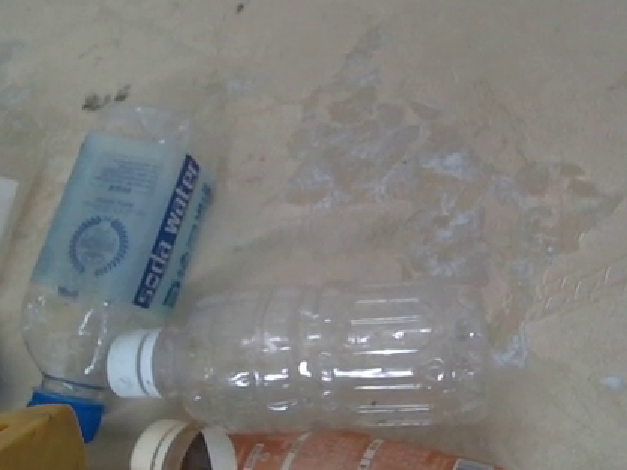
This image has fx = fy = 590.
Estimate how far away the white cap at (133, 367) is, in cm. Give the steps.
True span ≈ 2.9 cm
Edges: (133, 331), (133, 397)
Apparent span = 397 − 331 = 66 px
Depth = focal length × true span / apparent span = 590 × 2.9 / 66 = 25.9 cm
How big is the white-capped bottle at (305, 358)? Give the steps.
True span ≈ 16.4 cm
Edges: (107, 368), (487, 350)
Apparent span = √((487 − 107)² + (368 − 350)²) = 380 px
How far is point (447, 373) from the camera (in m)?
0.22
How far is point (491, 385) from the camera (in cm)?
27.6
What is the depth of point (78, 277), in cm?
26.5
